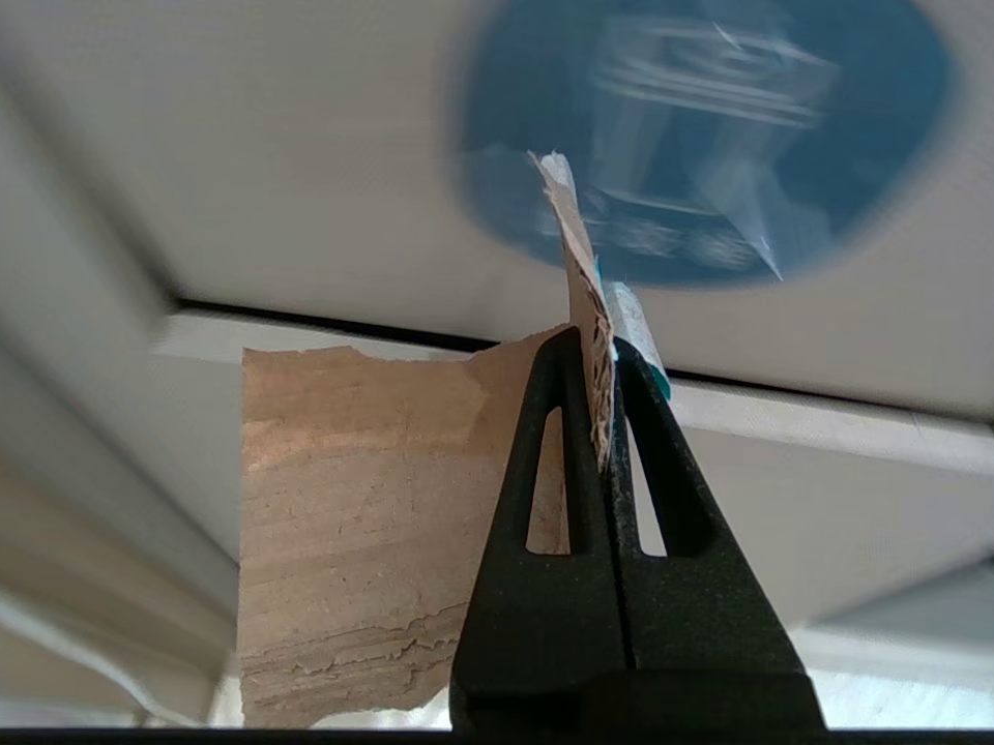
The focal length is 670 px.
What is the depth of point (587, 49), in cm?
12.4
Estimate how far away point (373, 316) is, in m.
0.225
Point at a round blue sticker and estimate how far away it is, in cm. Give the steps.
Pixel: (737, 115)
Endpoints: (455, 143), (925, 143)
Size in the image = 925 - 455 = 470 px
Physical size ≈ 9.8 cm
Distance = focal length · physical size / size in the image = 670 · 9.8 / 470 = 14.0 cm
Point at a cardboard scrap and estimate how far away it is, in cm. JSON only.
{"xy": [378, 436], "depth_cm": 16.1}
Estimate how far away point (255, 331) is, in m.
0.237
